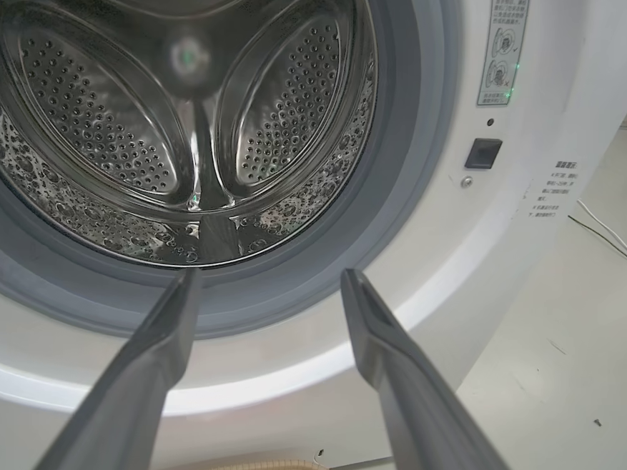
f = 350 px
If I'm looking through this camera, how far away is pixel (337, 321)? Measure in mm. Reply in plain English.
The distance from the camera to pixel (337, 321) is 304mm.
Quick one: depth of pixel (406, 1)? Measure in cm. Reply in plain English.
In camera coordinates, pixel (406, 1) has a depth of 18.3cm.
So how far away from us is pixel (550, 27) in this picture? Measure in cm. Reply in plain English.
In this image, the depth of pixel (550, 27) is roughly 20.0cm.
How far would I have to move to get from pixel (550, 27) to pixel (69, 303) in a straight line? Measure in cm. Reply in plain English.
Going straight from pixel (550, 27) to pixel (69, 303) covers 33.9cm.
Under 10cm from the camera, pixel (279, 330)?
no
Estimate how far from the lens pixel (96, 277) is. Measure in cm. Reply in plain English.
Pixel (96, 277) sits 24.7cm from the camera.
